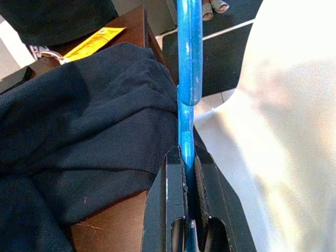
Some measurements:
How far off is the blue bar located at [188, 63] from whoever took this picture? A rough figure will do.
It's 8 cm away.
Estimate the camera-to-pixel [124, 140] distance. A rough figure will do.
19 cm from the camera.
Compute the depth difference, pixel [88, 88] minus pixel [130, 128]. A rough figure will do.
Roughly 6 cm farther from the camera.
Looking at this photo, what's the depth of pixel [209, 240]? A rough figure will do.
Somewhere near 7 cm.
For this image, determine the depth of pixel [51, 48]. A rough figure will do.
Roughly 57 cm from the viewpoint.
